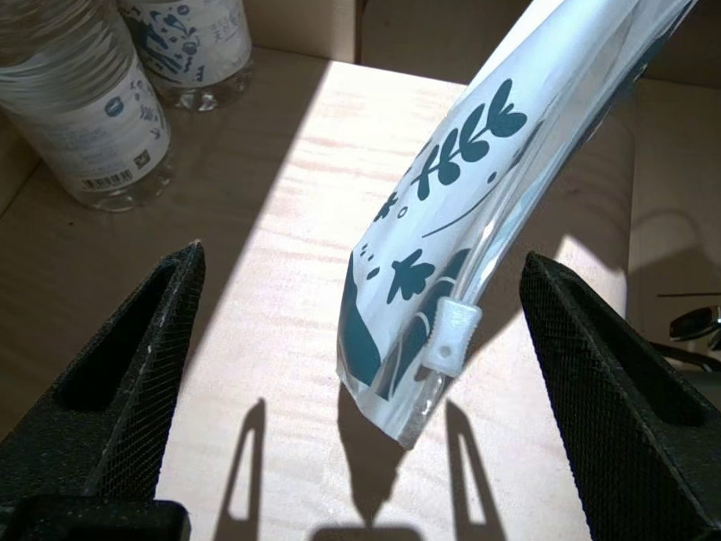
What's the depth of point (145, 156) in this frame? 26.2 cm.
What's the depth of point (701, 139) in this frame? 130.1 cm.
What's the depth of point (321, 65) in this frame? 34.6 cm.
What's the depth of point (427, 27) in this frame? 146.8 cm.
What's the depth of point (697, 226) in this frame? 119.0 cm.
